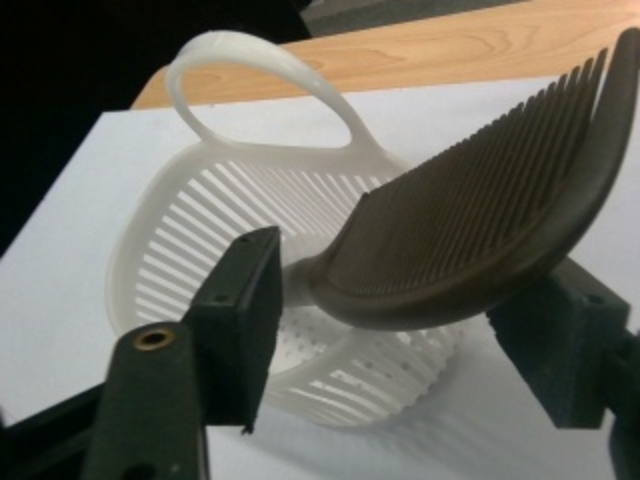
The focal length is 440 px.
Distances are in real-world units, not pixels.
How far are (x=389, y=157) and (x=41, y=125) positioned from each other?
115.9cm

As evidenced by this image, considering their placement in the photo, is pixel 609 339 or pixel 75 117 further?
pixel 75 117

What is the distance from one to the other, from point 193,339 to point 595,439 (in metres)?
0.15

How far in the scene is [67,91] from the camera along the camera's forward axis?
1.09 metres

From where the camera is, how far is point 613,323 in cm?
6.7

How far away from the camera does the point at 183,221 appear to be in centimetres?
21.8

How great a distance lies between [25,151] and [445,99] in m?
1.07

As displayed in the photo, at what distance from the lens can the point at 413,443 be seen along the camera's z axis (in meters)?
0.18

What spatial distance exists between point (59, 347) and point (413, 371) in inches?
11.75

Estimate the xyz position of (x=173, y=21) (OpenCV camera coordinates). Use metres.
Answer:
(-0.418, -0.626, 1.264)

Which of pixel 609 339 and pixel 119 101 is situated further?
pixel 119 101

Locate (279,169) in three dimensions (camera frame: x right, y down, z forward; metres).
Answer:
(-0.017, -0.030, 0.184)

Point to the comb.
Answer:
(483, 231)

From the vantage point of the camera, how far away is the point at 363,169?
15.3cm

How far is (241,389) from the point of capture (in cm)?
7.5

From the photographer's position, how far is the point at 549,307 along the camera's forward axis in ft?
0.25

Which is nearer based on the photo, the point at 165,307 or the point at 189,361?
the point at 189,361

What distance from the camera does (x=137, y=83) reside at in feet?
4.02
